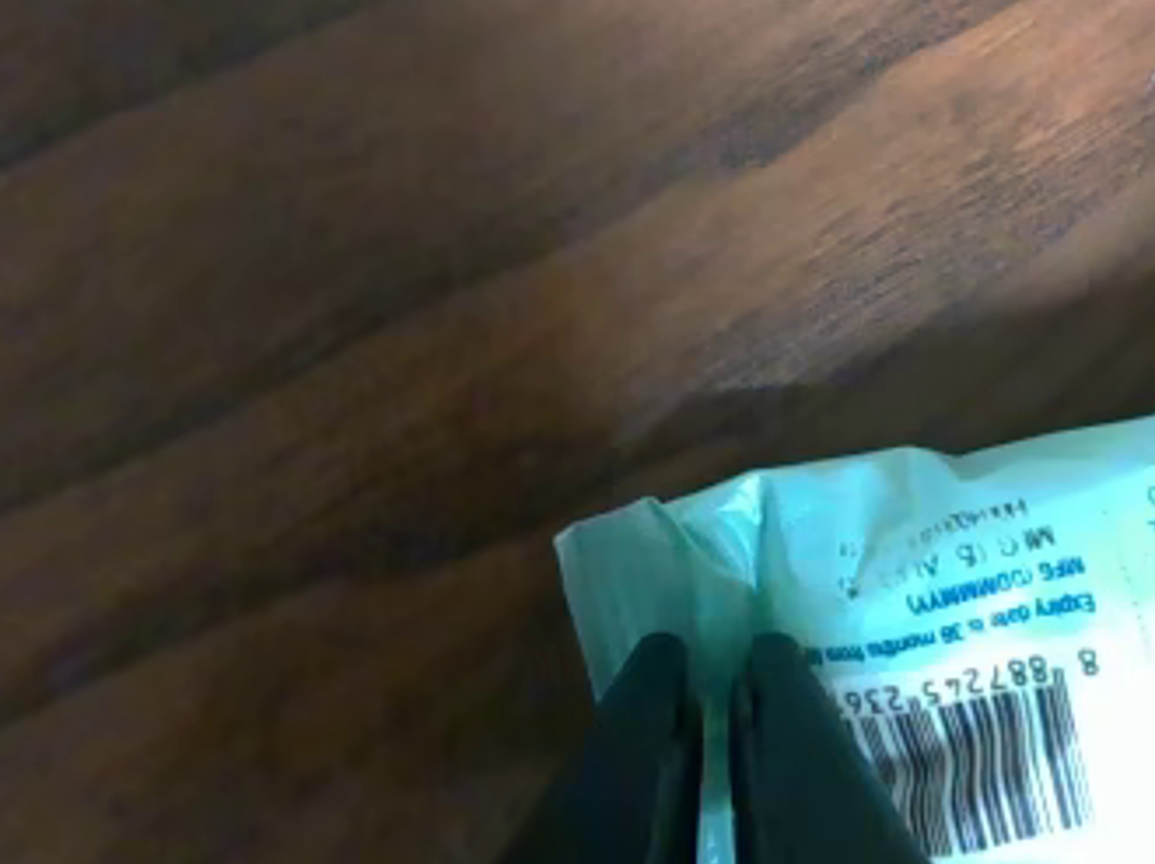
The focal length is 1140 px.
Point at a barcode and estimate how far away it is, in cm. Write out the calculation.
Pixel: (981, 767)
Edge pixels: (958, 703), (992, 843)
Size in pixels = √((992 − 958)² + (843 − 703)²) = 144 px
Physical size ≈ 1.0 cm
Distance from the camera = focal length × physical size ÷ size in pixels = 1140 × 1.0 ÷ 144 = 7.9 cm
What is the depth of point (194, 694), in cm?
8.9
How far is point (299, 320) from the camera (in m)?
0.091
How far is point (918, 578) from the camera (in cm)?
8.5
